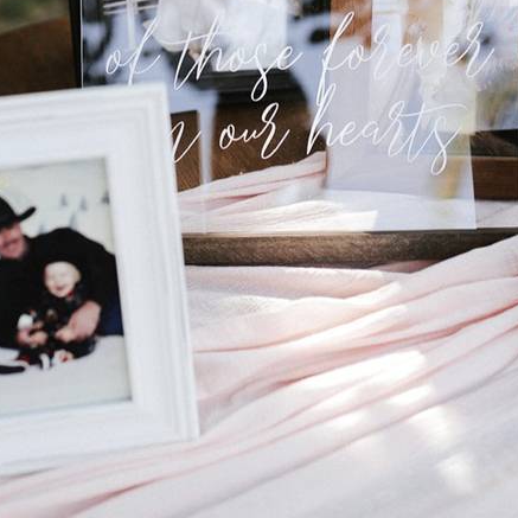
What depth would a depth sensor at the camera report for the acrylic memorial sign located at (313, 51)? Approximately 109.0 cm.
the depth at pixel (49, 408)? That's 91.4 cm.
Taking depth into account, what's the distance between the framed photograph located at (25, 282) and the acrylic memorial sign located at (313, 51)? Looks like 30.9 cm.
